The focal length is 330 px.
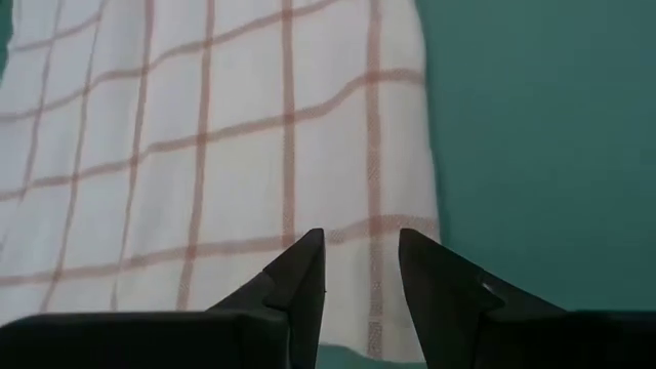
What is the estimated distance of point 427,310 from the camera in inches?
3.20

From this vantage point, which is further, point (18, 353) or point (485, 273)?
point (485, 273)

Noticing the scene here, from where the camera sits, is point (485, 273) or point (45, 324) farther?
point (485, 273)

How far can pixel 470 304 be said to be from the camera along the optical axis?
61 millimetres

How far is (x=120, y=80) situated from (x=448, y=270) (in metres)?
0.238

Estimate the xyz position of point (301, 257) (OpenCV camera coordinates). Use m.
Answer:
(-0.007, 0.017, 0.083)

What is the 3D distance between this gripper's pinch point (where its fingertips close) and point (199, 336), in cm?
7.8

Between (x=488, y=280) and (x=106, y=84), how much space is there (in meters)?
0.257

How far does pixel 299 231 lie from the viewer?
14.8 cm

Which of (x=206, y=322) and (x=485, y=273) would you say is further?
(x=485, y=273)

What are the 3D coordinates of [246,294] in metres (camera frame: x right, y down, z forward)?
(-0.016, 0.021, 0.064)

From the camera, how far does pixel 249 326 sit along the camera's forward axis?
3.9 centimetres

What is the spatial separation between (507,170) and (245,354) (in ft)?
0.397

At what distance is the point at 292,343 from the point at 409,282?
44 millimetres

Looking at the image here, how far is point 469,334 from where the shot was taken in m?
0.062

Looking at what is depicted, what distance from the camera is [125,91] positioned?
21.6cm

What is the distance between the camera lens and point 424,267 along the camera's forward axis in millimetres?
82

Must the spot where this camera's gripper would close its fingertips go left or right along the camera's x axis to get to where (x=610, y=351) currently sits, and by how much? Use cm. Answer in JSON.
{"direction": "right", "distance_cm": 2.1}

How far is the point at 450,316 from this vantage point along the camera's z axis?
0.069 meters

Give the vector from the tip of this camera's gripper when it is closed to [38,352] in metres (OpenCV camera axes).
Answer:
(-0.043, -0.001, -0.073)

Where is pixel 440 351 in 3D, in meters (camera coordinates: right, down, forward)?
(0.025, 0.037, 0.075)

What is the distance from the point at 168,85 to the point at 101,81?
64 millimetres

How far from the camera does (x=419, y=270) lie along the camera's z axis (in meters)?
0.085
